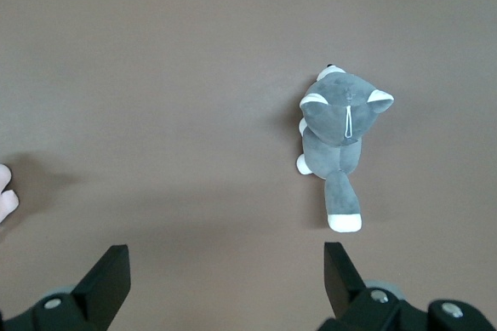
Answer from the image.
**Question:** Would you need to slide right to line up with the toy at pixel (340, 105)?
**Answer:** Yes

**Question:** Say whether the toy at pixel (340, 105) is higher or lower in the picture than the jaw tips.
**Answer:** Higher

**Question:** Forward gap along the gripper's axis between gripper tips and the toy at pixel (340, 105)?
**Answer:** Roughly 0.329 m

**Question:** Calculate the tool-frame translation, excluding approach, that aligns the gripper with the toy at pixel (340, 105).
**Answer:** Right 0.149 m and up 0.055 m

